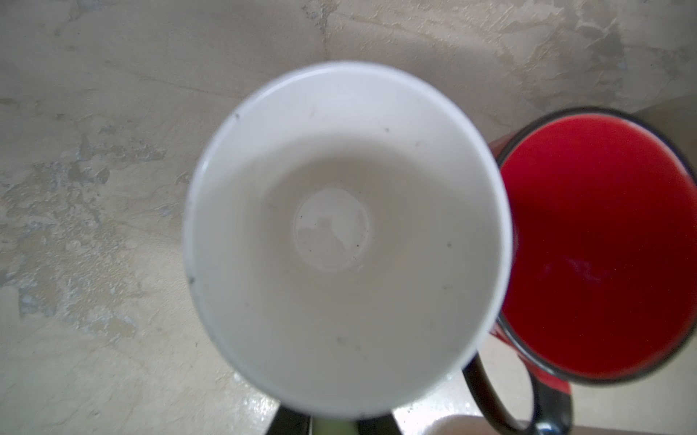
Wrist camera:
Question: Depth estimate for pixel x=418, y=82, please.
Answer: Relative to the camera, pixel x=418, y=82 sits at a depth of 6.0 centimetres.

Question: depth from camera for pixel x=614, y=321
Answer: From the viewpoint of this photo, pixel x=614, y=321 is 9.7 centimetres away.

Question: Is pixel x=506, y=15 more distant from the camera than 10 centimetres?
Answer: yes

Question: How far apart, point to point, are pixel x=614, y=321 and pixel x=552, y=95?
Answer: The vector from pixel x=614, y=321 to pixel x=552, y=95 has a length of 15.2 centimetres.

